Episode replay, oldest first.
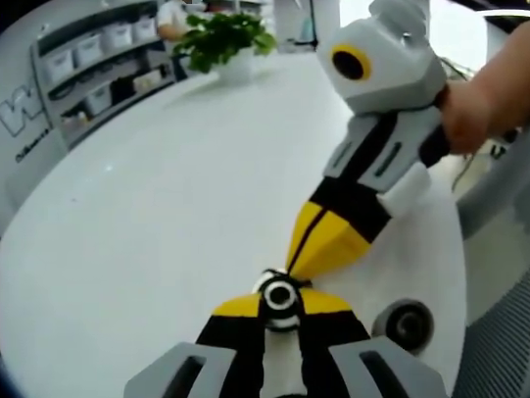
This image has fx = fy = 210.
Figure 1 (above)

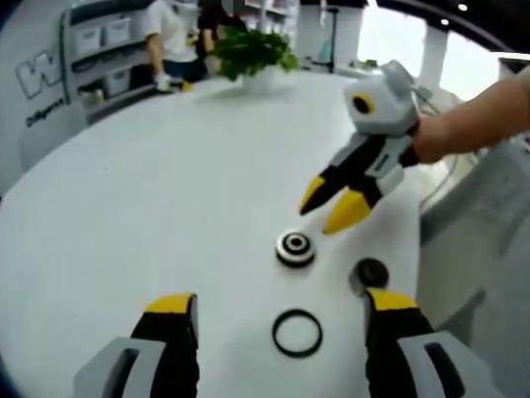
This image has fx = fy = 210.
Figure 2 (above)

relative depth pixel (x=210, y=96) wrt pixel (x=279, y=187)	19 inches.
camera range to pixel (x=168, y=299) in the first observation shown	6 inches.
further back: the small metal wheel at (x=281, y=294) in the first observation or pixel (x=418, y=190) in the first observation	The small metal wheel at (x=281, y=294) in the first observation.
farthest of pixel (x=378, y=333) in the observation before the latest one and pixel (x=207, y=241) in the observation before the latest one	Pixel (x=207, y=241) in the observation before the latest one.
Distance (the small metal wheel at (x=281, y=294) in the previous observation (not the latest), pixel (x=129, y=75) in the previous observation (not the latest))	114 inches.
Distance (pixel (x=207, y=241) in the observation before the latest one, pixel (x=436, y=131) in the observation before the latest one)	8 inches.
